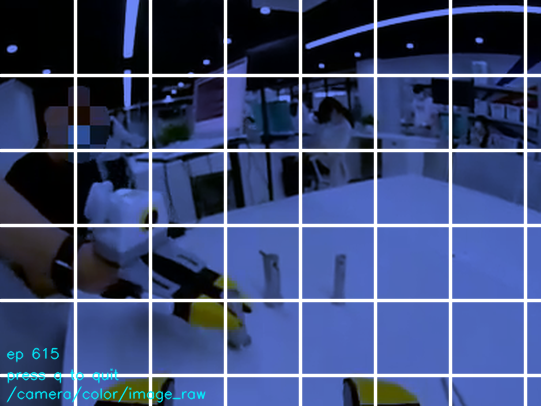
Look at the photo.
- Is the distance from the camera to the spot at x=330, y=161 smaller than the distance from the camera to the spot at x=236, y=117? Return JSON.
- {"estimate": false}
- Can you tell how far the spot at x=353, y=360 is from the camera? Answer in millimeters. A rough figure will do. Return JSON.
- {"estimate_mm": 239}
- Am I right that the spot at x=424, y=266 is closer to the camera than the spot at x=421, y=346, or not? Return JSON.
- {"estimate": false}
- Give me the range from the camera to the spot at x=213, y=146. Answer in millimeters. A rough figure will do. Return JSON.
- {"estimate_mm": 769}
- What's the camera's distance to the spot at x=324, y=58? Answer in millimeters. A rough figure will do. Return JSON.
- {"estimate_mm": 5634}
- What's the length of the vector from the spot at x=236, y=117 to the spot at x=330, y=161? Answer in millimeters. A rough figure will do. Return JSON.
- {"estimate_mm": 1721}
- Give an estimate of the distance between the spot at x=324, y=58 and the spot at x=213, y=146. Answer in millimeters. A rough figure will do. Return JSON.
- {"estimate_mm": 5887}
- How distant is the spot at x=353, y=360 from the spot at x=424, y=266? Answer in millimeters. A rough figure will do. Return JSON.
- {"estimate_mm": 236}
